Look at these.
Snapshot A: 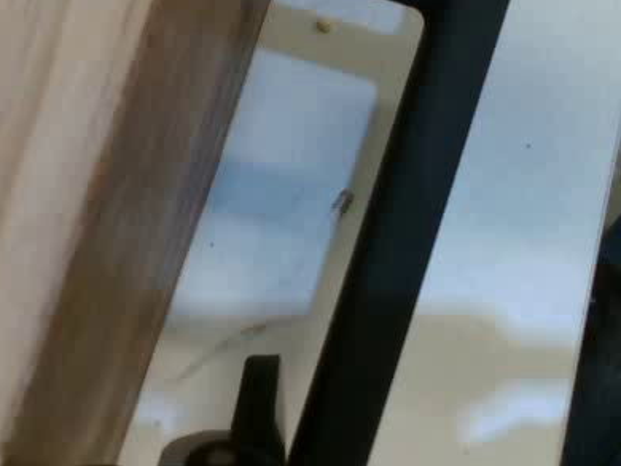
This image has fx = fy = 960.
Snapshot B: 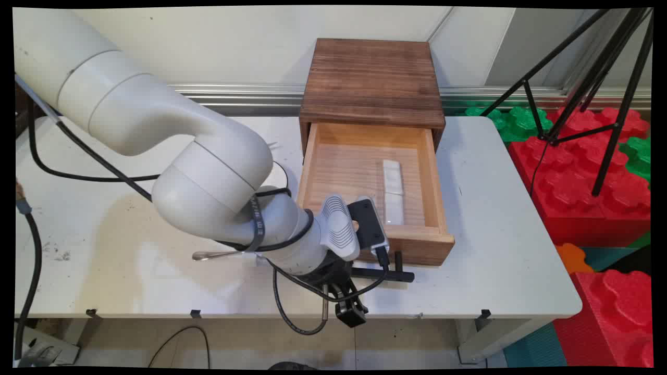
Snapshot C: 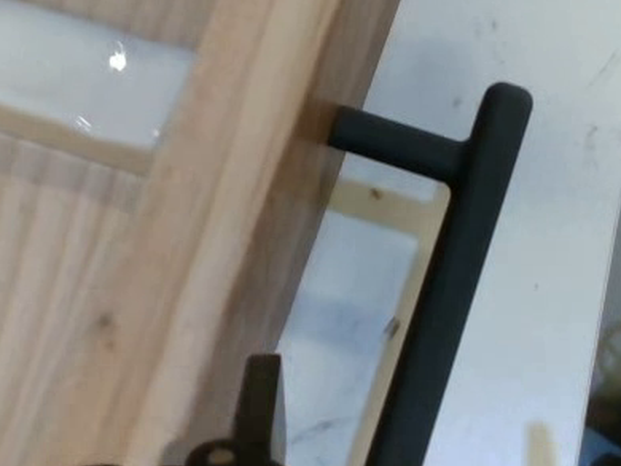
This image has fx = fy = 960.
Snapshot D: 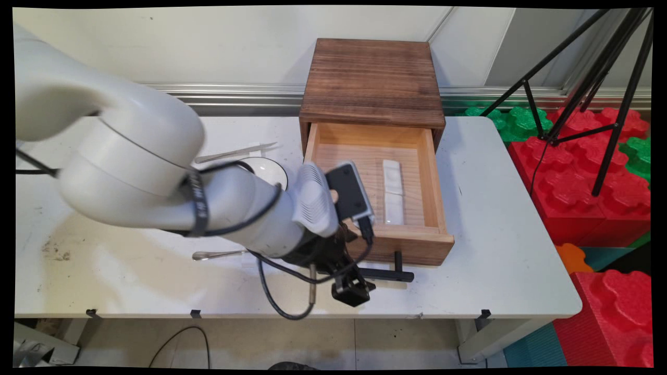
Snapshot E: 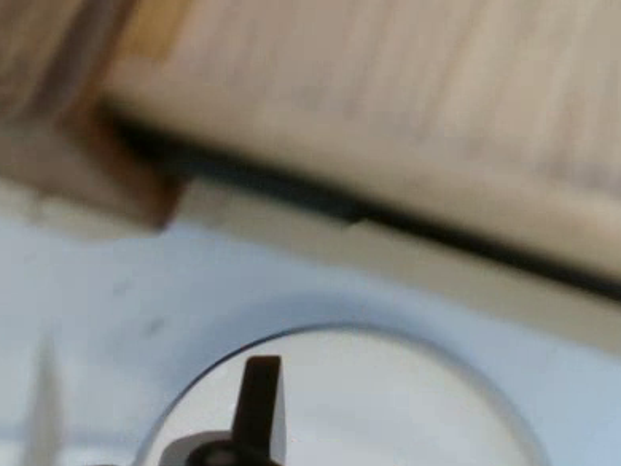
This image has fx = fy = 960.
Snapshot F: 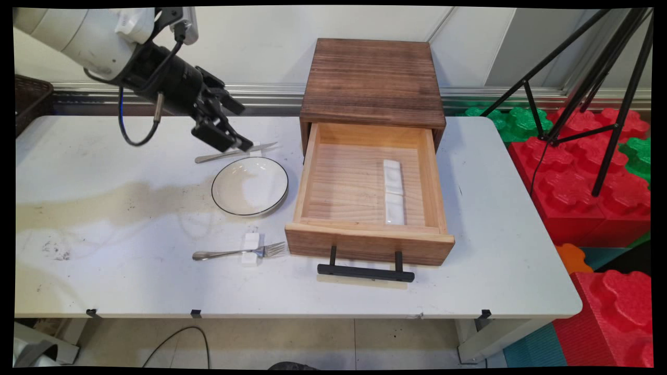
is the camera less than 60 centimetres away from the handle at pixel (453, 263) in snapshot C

yep

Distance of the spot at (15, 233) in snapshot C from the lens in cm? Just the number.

33.9

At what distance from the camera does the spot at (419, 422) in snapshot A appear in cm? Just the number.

25.5

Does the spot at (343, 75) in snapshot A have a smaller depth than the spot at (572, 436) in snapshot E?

yep

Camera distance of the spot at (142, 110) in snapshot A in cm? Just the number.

16.7

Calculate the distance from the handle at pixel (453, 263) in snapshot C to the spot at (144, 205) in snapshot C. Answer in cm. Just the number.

9.3

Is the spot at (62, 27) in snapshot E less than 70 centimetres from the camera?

yep

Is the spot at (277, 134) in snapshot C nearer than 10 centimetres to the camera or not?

nope

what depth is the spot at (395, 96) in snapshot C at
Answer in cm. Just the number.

36.8

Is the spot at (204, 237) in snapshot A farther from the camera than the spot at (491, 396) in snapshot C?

nope

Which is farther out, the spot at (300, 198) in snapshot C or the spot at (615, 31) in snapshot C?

spot at (615, 31) in snapshot C

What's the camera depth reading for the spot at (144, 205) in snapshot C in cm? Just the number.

24.0

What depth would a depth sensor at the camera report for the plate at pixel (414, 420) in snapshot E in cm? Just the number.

43.4

